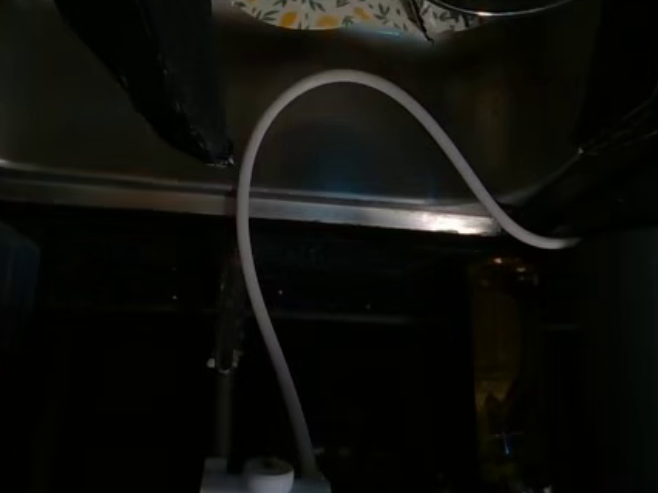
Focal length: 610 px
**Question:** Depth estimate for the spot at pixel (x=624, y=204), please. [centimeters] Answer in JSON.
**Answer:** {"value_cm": 47.7}

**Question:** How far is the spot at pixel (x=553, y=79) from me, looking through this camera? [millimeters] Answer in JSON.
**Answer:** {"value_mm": 492}

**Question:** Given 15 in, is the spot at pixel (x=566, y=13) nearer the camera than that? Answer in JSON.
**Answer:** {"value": false}

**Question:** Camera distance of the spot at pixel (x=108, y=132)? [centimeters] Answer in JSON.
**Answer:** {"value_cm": 52.8}

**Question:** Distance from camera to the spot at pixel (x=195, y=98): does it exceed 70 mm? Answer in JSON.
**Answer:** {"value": true}

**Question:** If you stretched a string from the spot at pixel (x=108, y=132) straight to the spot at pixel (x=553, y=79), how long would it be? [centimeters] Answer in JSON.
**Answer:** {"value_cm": 37.6}

